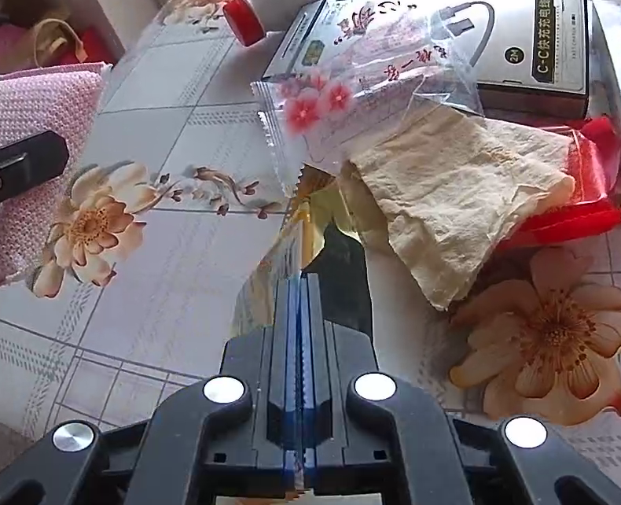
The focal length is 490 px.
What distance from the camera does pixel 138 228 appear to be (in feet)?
0.93

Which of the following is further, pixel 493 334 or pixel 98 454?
pixel 493 334

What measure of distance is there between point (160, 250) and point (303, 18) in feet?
0.63

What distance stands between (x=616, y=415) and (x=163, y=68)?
0.41 meters

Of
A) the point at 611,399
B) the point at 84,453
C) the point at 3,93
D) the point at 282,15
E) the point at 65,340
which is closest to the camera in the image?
the point at 84,453

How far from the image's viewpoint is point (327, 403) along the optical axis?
0.274 ft

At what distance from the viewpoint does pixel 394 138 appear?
0.24m

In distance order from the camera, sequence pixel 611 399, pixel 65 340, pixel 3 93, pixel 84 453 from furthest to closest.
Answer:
pixel 65 340, pixel 3 93, pixel 611 399, pixel 84 453

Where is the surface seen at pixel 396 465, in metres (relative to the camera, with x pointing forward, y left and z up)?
(0.067, -0.013, -0.032)

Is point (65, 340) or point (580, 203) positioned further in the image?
point (65, 340)

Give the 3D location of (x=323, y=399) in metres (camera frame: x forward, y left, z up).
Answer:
(0.084, -0.002, -0.026)

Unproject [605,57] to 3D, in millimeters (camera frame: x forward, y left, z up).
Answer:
(233, -178, 108)

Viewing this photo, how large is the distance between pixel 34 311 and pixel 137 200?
0.10 metres

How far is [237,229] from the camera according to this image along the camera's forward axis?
0.26 m

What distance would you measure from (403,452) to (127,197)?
278 millimetres

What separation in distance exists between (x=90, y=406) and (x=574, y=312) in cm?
23.2

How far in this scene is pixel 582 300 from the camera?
187 mm

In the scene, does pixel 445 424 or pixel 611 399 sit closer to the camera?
pixel 445 424

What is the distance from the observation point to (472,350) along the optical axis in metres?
0.19

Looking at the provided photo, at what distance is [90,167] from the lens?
332 millimetres

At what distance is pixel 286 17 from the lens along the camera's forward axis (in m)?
0.34

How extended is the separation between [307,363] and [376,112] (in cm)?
17.8

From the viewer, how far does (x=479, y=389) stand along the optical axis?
0.18 metres
